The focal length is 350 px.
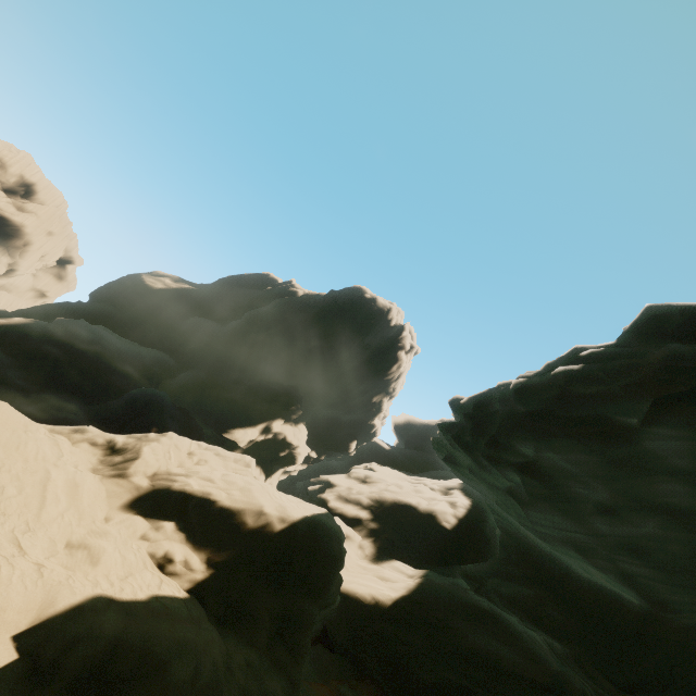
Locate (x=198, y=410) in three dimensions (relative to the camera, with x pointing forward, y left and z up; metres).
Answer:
(30.69, 13.19, -5.51)

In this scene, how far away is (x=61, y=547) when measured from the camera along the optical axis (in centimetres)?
738

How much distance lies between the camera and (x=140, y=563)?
7.85 m

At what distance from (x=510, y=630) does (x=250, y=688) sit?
19.0 m

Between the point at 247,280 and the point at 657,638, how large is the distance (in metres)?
59.4

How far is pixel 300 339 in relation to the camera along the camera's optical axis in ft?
127

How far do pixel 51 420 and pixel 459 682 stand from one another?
27.8 metres

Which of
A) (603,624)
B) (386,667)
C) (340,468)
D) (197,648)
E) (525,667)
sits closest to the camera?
(197,648)

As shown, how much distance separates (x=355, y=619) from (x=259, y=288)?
4898cm

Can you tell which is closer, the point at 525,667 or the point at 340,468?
the point at 525,667

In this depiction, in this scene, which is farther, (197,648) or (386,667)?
(386,667)

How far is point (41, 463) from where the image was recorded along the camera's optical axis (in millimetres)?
9188

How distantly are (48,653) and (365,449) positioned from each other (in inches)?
2210

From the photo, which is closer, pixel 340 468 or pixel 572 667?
pixel 572 667

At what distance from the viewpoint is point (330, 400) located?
45.2 m

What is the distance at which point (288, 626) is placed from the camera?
362 inches

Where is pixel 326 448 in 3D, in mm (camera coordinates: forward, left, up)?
(47062, 2868, -13604)

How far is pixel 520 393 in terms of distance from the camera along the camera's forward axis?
32.2 ft

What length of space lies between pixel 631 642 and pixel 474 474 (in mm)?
8621

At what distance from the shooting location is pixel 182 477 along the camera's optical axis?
35.9 ft

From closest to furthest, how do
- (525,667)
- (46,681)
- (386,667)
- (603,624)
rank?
(46,681) → (603,624) → (525,667) → (386,667)

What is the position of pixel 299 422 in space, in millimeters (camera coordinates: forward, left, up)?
(37625, 5232, -8054)

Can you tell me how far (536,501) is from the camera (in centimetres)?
1197
